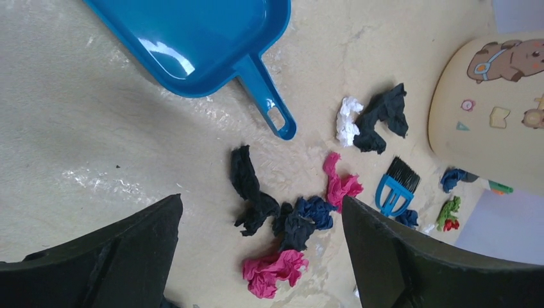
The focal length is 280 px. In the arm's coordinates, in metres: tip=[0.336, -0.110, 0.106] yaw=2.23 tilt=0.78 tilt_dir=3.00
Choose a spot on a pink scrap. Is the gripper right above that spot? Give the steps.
Pink scrap: at (274, 267)
Where the gripper would land: (196, 153)
Gap right in the image ≈ 0.062 m
Gap up in the image ≈ -0.127 m
Image right, in the arm's axes = (cos(yaw), sin(yaw)) = (cos(2.23), sin(2.23)) = (-0.612, 0.790)
Image up, in the arm's axes = (-sin(yaw), cos(yaw)) = (-0.790, -0.612)
Move = gap right × image right + gap up × image up = 0.062 × (-0.612, 0.790) + (-0.127) × (-0.790, -0.612) = (0.062, 0.127) m
New position = tip + move = (0.336, -0.110) + (0.062, 0.127) = (0.398, 0.017) m
Length of the move = √(0.062² + 0.127²) = 0.141 m
Lined up (within 0.02 m)? 0.141 ≥ 0.02, so no
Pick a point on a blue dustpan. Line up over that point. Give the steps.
Blue dustpan: at (199, 41)
Where the gripper would land: (196, 153)
Gap right in the image ≈ 0.009 m
Gap up in the image ≈ 0.084 m
Image right, in the arm's axes = (cos(yaw), sin(yaw)) = (cos(2.23), sin(2.23)) = (-0.612, 0.790)
Image up, in the arm's axes = (-sin(yaw), cos(yaw)) = (-0.790, -0.612)
Move = gap right × image right + gap up × image up = 0.009 × (-0.612, 0.790) + 0.084 × (-0.790, -0.612) = (-0.072, -0.044) m
New position = tip + move = (0.336, -0.110) + (-0.072, -0.044) = (0.264, -0.154) m
Length of the move = √((-0.072)² + (-0.044)²) = 0.084 m
Lined up before the move (within 0.02 m)? 0.084 ≥ 0.02, so no
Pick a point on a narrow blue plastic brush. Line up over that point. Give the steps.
Narrow blue plastic brush: at (401, 179)
Where the gripper would land: (196, 153)
Gap right in the image ≈ 0.314 m
Gap up in the image ≈ -0.098 m
Image right, in the arm's axes = (cos(yaw), sin(yaw)) = (cos(2.23), sin(2.23)) = (-0.612, 0.790)
Image up, in the arm's axes = (-sin(yaw), cos(yaw)) = (-0.790, -0.612)
Move = gap right × image right + gap up × image up = 0.314 × (-0.612, 0.790) + (-0.098) × (-0.790, -0.612) = (-0.115, 0.308) m
New position = tip + move = (0.336, -0.110) + (-0.115, 0.308) = (0.221, 0.198) m
Length of the move = √((-0.115)² + 0.308²) = 0.329 m
Lined up before the move (within 0.02 m)? 0.329 ≥ 0.02, so no
